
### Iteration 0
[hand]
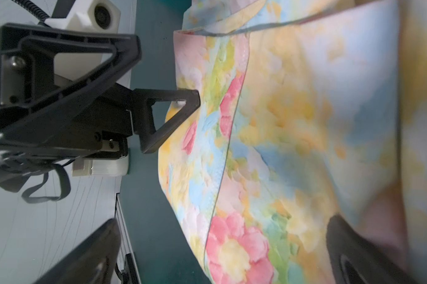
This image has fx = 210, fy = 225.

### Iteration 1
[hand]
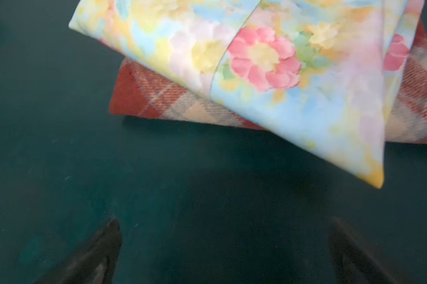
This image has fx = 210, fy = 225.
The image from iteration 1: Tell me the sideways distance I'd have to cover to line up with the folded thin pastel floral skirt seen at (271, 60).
right by 3.3 cm

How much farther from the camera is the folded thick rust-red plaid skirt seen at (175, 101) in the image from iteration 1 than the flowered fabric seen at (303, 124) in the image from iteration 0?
5.7 cm

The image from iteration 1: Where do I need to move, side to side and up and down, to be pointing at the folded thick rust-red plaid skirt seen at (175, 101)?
left by 3.4 cm / up by 2.1 cm

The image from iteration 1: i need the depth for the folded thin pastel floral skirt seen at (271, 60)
12.7 cm

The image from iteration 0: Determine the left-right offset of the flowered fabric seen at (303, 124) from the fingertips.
right by 4.3 cm

